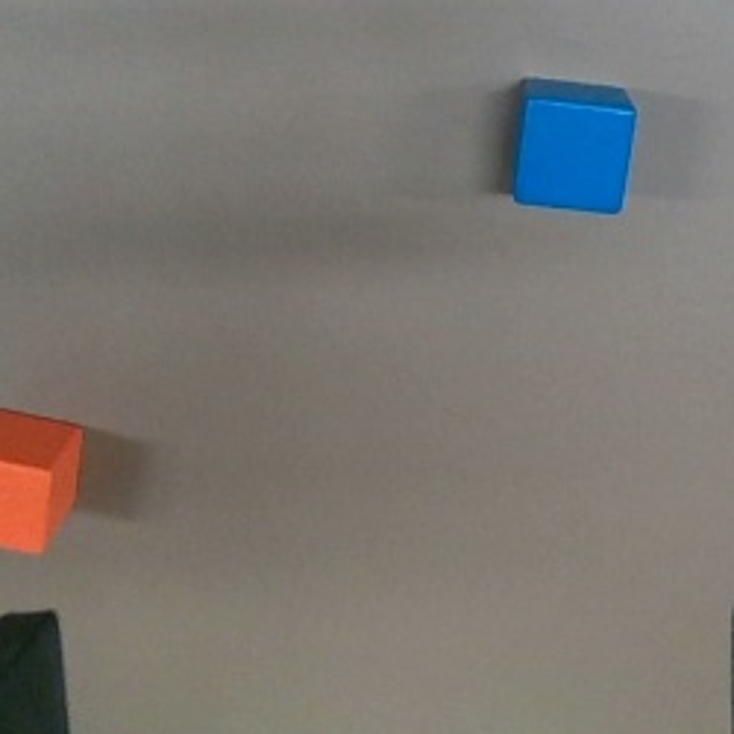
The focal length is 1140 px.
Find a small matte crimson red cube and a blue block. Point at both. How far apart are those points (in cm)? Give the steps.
Small matte crimson red cube: pixel (19, 465), depth ≈ 56.3 cm
Blue block: pixel (573, 127), depth ≈ 50.8 cm
Gap across the image ≈ 31.6 cm
Depth gap = 56.3 - 50.8 = 5.5 cm
Distance = √(gap across the image² + depth gap²) = √(31.6² + 5.5²) = 32.1 cm
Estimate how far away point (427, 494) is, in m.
0.616
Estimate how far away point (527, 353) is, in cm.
59.0
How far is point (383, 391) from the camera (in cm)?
59.9
